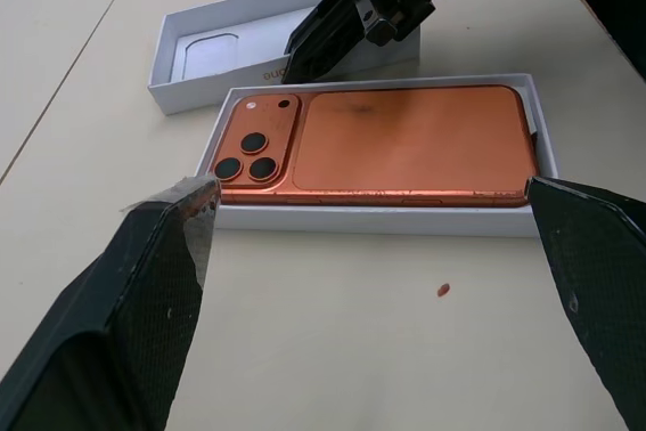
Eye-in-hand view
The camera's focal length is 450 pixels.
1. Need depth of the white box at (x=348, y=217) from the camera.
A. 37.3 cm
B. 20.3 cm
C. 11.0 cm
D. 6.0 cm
B
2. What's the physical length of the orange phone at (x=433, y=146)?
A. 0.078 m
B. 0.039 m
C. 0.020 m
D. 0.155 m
D
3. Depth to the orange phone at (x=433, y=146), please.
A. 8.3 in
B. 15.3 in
A
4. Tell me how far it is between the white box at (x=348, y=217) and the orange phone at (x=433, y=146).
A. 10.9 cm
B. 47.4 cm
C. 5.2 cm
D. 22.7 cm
C
